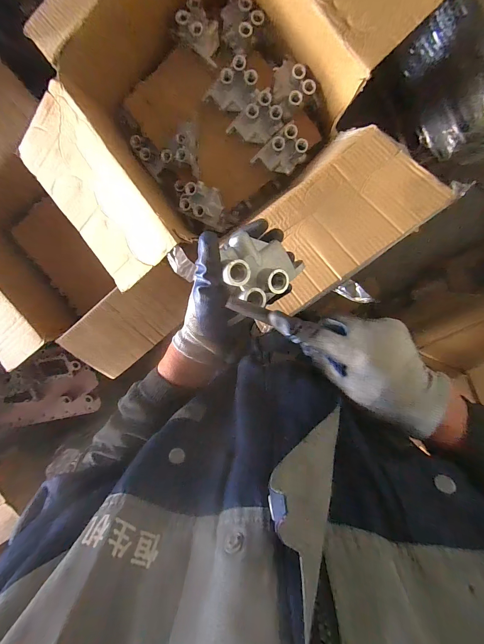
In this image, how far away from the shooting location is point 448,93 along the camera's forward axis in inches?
36.83

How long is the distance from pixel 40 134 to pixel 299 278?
58.4 cm

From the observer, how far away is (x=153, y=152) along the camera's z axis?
2.242 ft

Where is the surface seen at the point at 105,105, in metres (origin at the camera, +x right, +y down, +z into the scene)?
(-0.304, -0.481, 0.640)

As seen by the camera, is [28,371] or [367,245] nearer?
[367,245]

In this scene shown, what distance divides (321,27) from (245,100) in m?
0.188

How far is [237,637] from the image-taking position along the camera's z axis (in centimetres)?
14.1

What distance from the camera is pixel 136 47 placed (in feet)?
2.012

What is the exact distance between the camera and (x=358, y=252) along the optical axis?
48.3 cm

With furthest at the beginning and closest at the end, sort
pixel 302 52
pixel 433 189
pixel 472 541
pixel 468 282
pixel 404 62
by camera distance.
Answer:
pixel 468 282
pixel 404 62
pixel 302 52
pixel 433 189
pixel 472 541

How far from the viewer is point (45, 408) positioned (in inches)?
44.35

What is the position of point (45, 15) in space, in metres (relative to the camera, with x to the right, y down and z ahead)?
(-0.390, -0.610, 0.572)

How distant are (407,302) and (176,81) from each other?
3.675ft

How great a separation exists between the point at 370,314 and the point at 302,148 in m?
0.791

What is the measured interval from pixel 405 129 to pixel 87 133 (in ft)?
3.862

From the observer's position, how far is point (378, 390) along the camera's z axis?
26.0 centimetres

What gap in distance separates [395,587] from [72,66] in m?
0.840

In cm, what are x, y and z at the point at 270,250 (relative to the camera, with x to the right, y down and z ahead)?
(3.3, -8.4, 33.9)

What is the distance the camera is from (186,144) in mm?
632

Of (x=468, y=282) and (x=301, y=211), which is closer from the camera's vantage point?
(x=301, y=211)

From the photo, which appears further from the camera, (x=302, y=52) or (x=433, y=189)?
(x=302, y=52)

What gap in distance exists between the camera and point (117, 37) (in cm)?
56.8

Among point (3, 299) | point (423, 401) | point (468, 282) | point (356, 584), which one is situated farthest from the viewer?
point (468, 282)
